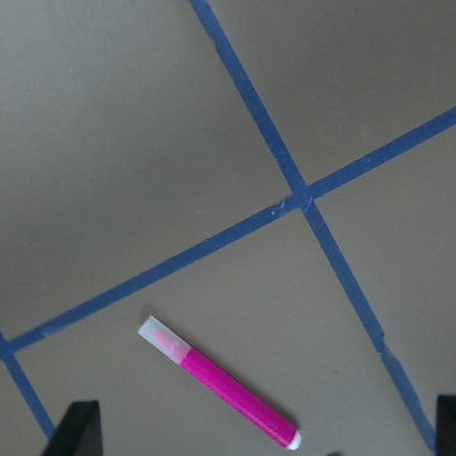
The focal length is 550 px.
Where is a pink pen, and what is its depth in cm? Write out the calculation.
Position in the image: (154, 331)
Edge pixels: (144, 323), (299, 445)
Size in the image = √((299 − 144)² + (445 − 323)²) = 197 px
Physical size ≈ 13.2 cm
Distance from the camera = focal length × physical size / size in the image = 550 × 13.2 / 197 = 36.9 cm
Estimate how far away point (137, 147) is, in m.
0.370
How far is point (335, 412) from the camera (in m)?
0.375
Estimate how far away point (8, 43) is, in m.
0.372
